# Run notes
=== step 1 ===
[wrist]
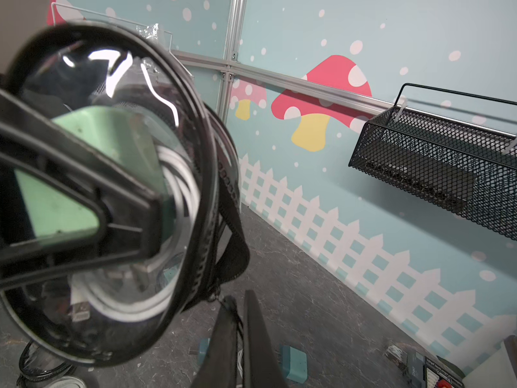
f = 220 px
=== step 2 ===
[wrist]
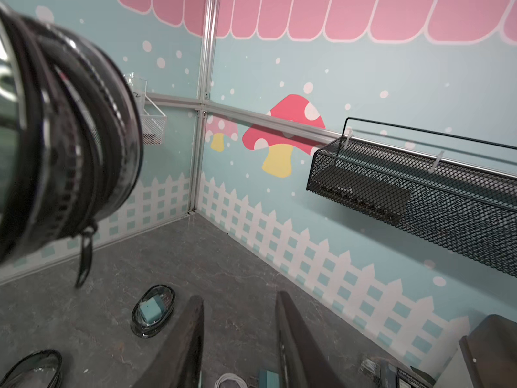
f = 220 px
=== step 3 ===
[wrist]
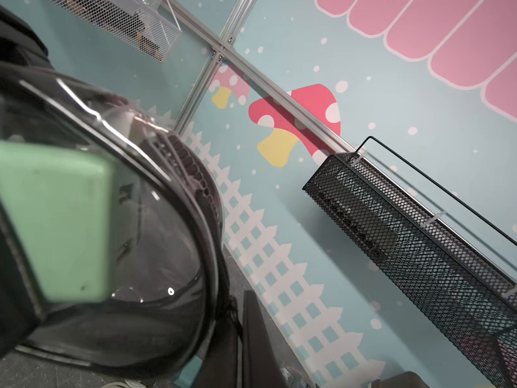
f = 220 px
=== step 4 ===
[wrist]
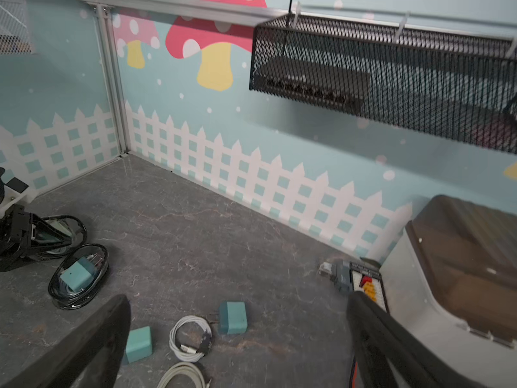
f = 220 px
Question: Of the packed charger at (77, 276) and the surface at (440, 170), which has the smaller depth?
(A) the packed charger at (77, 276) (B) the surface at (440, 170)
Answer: A

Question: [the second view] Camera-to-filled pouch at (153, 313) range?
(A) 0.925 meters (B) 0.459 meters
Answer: B

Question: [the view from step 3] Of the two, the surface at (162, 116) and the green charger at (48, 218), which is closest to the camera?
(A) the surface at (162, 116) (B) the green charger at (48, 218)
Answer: B

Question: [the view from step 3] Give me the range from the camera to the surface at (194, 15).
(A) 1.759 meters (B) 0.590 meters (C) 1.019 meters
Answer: B

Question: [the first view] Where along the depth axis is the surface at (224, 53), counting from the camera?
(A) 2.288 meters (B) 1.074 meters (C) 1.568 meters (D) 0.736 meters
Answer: D

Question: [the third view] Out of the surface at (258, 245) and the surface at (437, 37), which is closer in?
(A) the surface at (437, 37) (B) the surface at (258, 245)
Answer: A

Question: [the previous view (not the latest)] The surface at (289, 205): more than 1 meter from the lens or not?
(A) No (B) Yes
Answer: A

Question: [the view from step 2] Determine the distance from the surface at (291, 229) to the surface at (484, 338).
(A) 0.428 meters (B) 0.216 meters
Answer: A

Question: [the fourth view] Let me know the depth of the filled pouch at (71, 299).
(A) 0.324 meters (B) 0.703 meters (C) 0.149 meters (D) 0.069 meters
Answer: A

